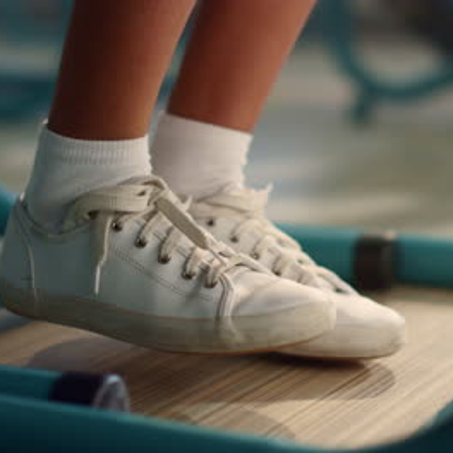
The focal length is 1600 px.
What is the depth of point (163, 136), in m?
1.138
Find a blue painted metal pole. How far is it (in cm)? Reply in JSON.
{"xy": [429, 259], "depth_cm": 135.0}
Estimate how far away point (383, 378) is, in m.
1.082
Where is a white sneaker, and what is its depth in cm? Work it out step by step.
Pixel: (153, 277)
Opposite edges: (6, 242), (332, 321)
Size in the image = √((332 - 6)² + (321 - 242)²) = 335 px
True size ≈ 21.5 cm
Distance = focal length · true size / size in the image = 1600 · 21.5 / 335 = 102.7 cm
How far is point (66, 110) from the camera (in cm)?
101.5
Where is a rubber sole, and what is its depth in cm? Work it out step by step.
Pixel: (174, 328)
Opposite edges: (2, 304), (325, 332)
Size in the image = √((325 - 2)² + (332 - 304)²) = 324 px
True size ≈ 20.7 cm
Distance = focal length · true size / size in the image = 1600 · 20.7 / 324 = 102.2 cm
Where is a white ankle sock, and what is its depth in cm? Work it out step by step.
Pixel: (78, 172)
Opposite edges: (24, 196), (146, 143)
Size in the image = √((146 - 24)² + (196 - 143)²) = 133 px
True size ≈ 8.5 cm
Distance = focal length · true size / size in the image = 1600 · 8.5 / 133 = 102.3 cm
